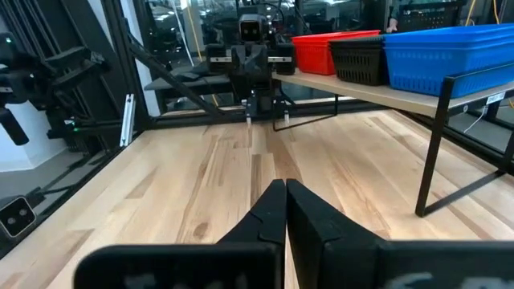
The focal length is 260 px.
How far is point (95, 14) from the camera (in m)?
2.616
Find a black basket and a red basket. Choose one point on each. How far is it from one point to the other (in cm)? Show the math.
Black basket: pixel (357, 53), depth: about 39.1 cm
Red basket: pixel (315, 61), depth: about 52.4 cm
Gap across the image: about 4.8 cm
Depth gap = 52.4 - 39.1 = 13.3 cm
Total distance = sqrt(gap across the image^2 + depth gap^2) = sqrt(4.8^2 + 13.3^2) = 14.1 cm
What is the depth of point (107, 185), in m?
0.478
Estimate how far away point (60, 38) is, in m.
2.295
